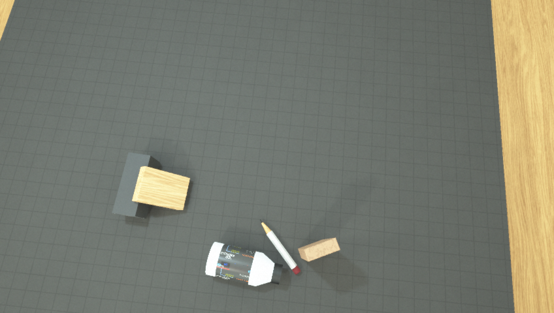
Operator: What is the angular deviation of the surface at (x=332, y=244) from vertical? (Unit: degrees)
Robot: 90°
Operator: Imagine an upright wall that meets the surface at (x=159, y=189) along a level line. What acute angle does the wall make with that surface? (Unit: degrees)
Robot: 47°
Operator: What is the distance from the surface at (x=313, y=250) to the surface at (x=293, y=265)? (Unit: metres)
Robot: 0.124 m
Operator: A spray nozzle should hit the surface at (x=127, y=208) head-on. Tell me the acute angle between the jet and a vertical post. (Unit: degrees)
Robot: 0°
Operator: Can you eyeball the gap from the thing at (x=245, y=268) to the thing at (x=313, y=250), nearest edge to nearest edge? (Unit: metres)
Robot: 0.031 m
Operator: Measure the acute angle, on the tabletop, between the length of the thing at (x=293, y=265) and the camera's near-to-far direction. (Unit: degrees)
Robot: 37°
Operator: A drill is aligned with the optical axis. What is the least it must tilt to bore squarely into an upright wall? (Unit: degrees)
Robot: 75°
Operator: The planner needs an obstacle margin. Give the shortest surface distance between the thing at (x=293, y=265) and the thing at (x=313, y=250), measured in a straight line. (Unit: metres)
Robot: 0.012 m
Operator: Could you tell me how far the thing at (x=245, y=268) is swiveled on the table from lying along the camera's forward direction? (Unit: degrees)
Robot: 78°
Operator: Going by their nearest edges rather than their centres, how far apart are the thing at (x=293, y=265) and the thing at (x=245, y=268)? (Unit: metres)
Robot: 0.012 m
